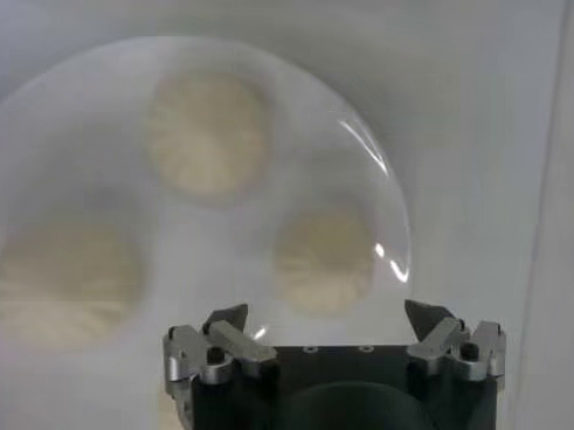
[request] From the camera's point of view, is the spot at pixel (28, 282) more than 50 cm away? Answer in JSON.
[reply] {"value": false}
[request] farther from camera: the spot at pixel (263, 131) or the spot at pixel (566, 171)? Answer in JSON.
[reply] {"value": "spot at pixel (566, 171)"}
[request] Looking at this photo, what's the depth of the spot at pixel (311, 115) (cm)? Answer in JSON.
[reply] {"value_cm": 28.9}
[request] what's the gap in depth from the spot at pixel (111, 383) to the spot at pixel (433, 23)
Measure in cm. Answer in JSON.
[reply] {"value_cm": 5.9}
